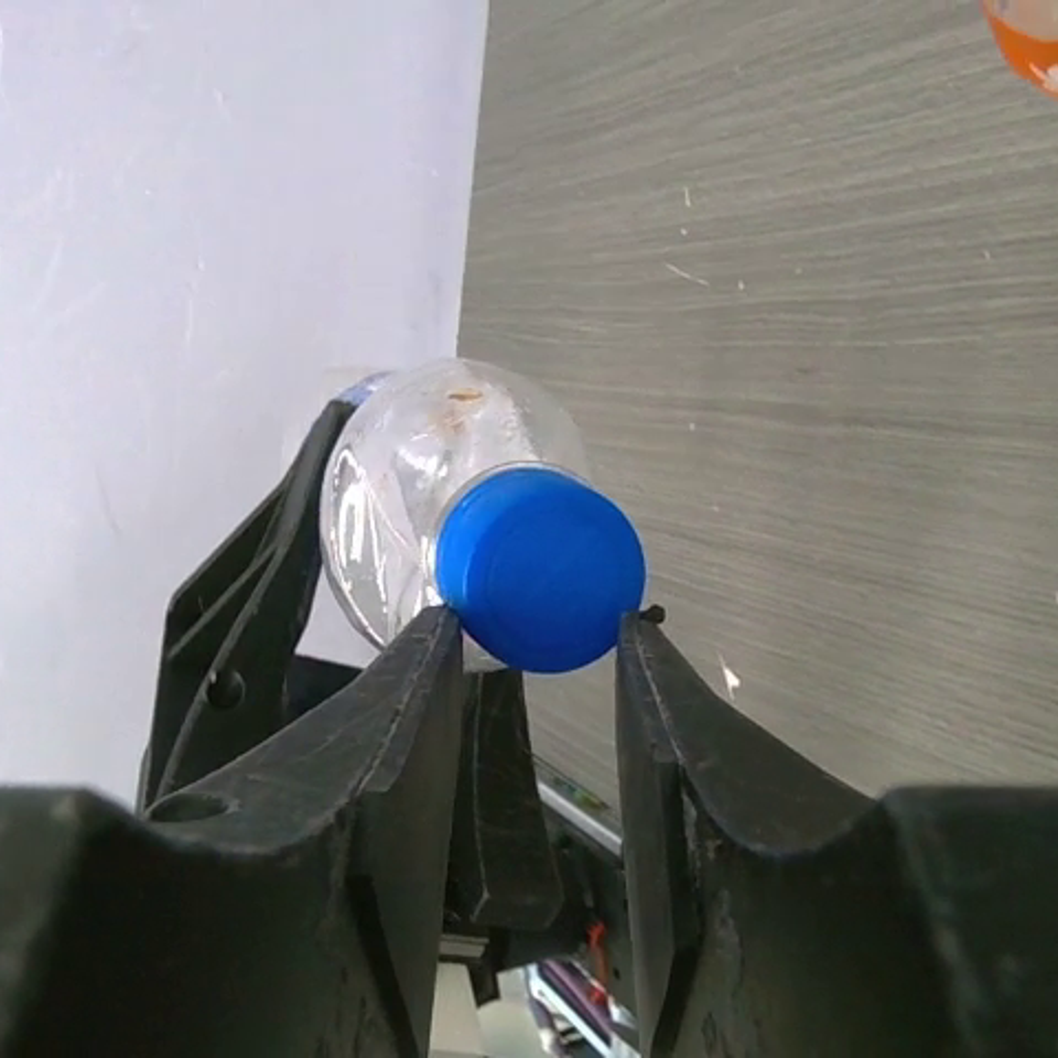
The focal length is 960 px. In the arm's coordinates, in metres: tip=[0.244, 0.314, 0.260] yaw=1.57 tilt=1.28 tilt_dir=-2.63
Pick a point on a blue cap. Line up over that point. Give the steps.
Blue cap: at (541, 571)
Spot straight below the gripper: (536, 639)
Error right in the image ≈ 0.006 m
Error up in the image ≈ 0.010 m
Image right, in the arm's axes = (cos(yaw), sin(yaw)) = (cos(1.57), sin(1.57)) = (0.001, 1.000)
Image up, in the arm's axes = (-sin(yaw), cos(yaw)) = (-1.000, 0.001)
Move = error right × image right + error up × image up = 0.006 × (0.001, 1.000) + 0.010 × (-1.000, 0.001) = (-0.010, 0.006) m
Target = tip + move = (0.244, 0.314) + (-0.010, 0.006) = (0.234, 0.320) m
Length of the move = √((-0.010)² + 0.006²) = 0.012 m
Lined up to begin with (within 0.02 m)? 0.012 < 0.02, so yes
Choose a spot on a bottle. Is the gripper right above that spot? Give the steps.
Bottle: at (470, 523)
Spot straight below the gripper: (536, 639)
Error right in the image ≈ 0.000 m
Error up in the image ≈ 0.018 m
Image right, in the arm's axes = (cos(yaw), sin(yaw)) = (cos(1.57), sin(1.57)) = (0.001, 1.000)
Image up, in the arm's axes = (-sin(yaw), cos(yaw)) = (-1.000, 0.001)
Move = error right × image right + error up × image up = 0.000 × (0.001, 1.000) + 0.018 × (-1.000, 0.001) = (-0.018, 0.000) m
Target = tip + move = (0.244, 0.314) + (-0.018, 0.000) = (0.226, 0.314) m
Length of the move = √((-0.018)² + 0.000²) = 0.018 m
Lined up (within 0.02 m)? 0.018 < 0.02, so yes
